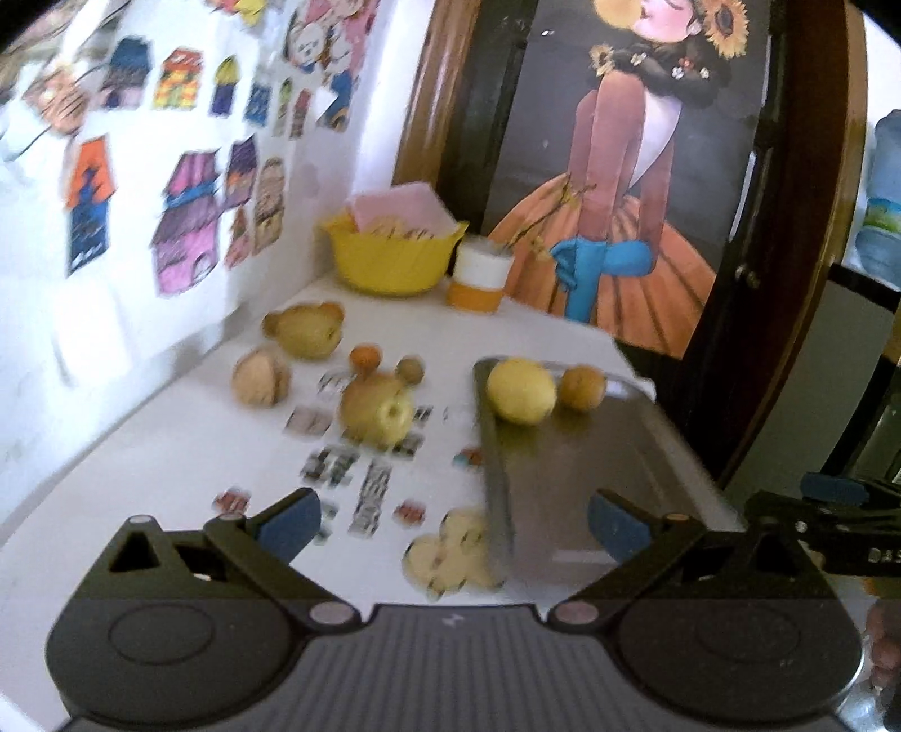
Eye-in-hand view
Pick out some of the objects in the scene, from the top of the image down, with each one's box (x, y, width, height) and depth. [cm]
1. pink plastic container: [348, 182, 110, 56], 57.9 cm
2. yellow plastic basket: [322, 211, 146, 86], 53.3 cm
3. white and orange pot: [447, 236, 66, 78], 56.3 cm
4. brown pear: [262, 305, 80, 55], 35.8 cm
5. brown round fruit: [349, 344, 33, 31], 37.6 cm
6. small brown ball: [231, 348, 60, 59], 28.6 cm
7. brown round fruit: [395, 356, 30, 30], 37.9 cm
8. yellow round fruit: [486, 359, 71, 67], 34.5 cm
9. gray metal tray: [474, 359, 268, 227], 30.2 cm
10. brown round fruit: [558, 365, 48, 47], 39.3 cm
11. brown pear: [339, 372, 76, 77], 26.4 cm

